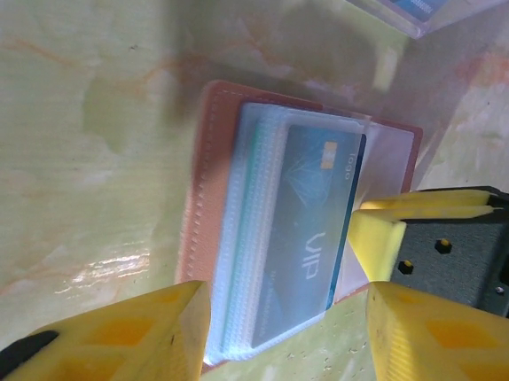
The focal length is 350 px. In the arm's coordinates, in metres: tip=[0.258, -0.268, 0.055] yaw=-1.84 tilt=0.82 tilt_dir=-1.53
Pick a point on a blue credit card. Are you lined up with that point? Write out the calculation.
Blue credit card: at (322, 157)
Going straight down, the gripper lands at: (216, 235)
Error right in the picture ≈ 0.046 m
Error up in the picture ≈ 0.021 m
Picture right, in the arm's axes = (cos(yaw), sin(yaw)) = (cos(-1.84), sin(-1.84)) = (-0.266, -0.964)
Picture up, in the arm's axes = (-sin(yaw), cos(yaw)) = (0.964, -0.266)
Move = error right × picture right + error up × picture up = 0.046 × (-0.266, -0.964) + 0.021 × (0.964, -0.266) = (0.008, -0.050) m
Goal = tip + move = (0.258, -0.268) + (0.008, -0.050) = (0.266, -0.318) m
Distance to move = √(0.008² + (-0.050)²) = 0.051 m
Lined up (within 0.02 m)? 0.051 ≥ 0.02, so no
